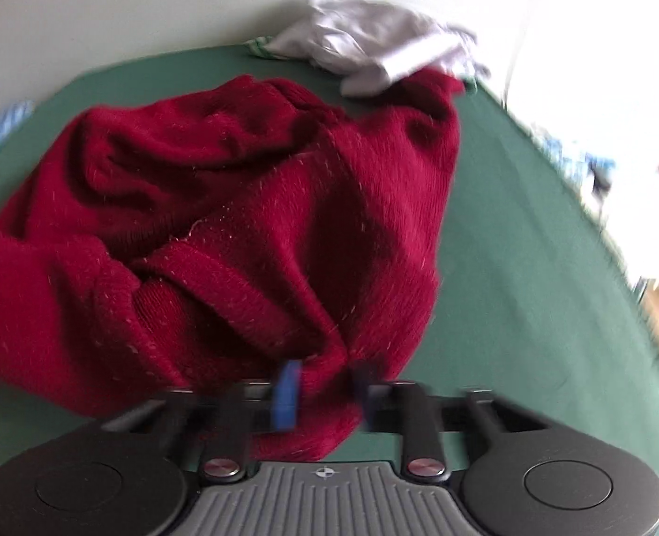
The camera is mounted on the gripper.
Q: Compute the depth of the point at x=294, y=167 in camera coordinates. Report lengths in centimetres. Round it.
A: 15
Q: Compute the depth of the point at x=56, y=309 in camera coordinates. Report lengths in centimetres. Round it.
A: 12
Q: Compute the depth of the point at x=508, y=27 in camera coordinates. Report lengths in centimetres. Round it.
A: 49
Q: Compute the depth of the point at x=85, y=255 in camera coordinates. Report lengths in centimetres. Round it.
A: 13
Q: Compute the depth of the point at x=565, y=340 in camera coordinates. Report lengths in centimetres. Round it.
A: 17
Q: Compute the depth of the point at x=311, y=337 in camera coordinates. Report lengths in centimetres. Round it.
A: 12
